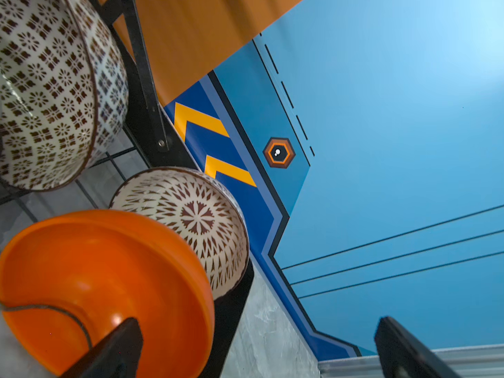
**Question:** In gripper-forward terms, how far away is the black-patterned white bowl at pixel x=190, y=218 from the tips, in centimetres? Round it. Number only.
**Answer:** 13

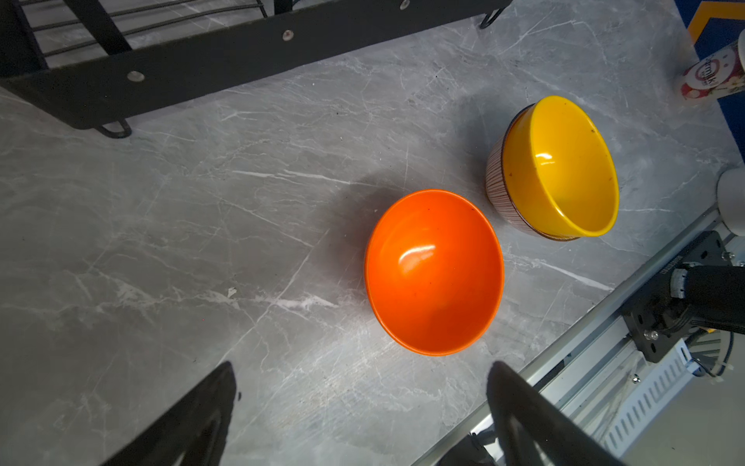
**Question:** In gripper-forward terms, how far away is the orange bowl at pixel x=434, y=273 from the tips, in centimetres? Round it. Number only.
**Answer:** 13

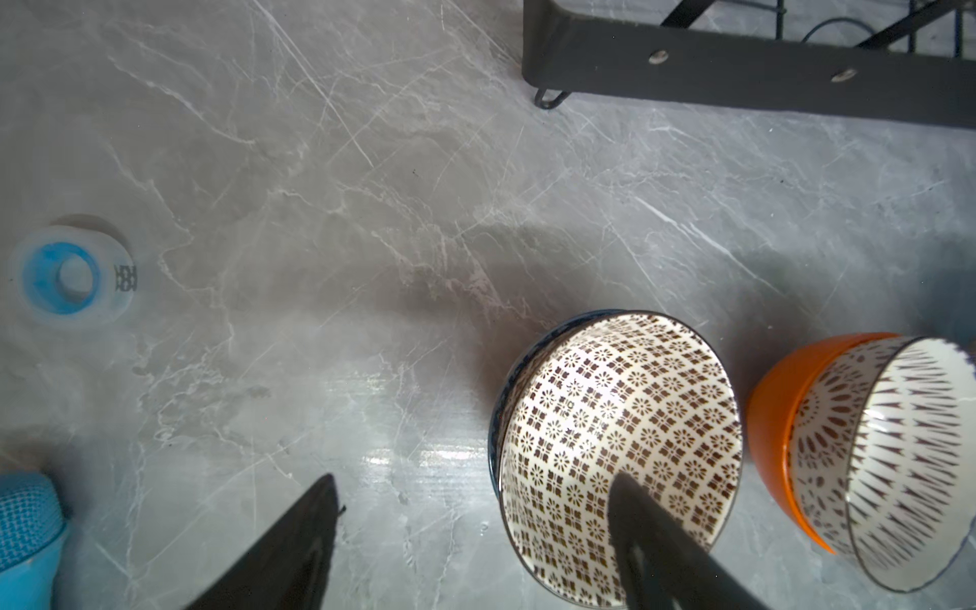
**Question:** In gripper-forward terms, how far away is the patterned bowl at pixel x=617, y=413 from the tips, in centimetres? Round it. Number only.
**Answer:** 7

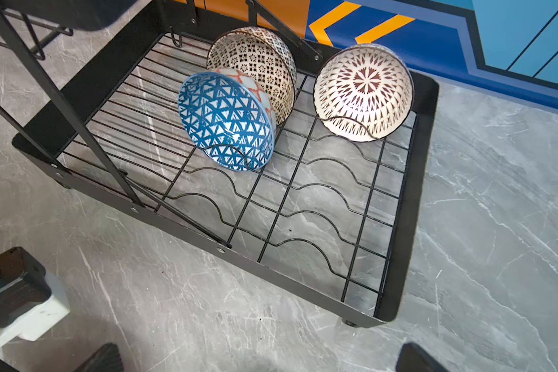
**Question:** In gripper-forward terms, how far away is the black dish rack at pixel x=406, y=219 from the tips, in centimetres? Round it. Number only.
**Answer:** 19

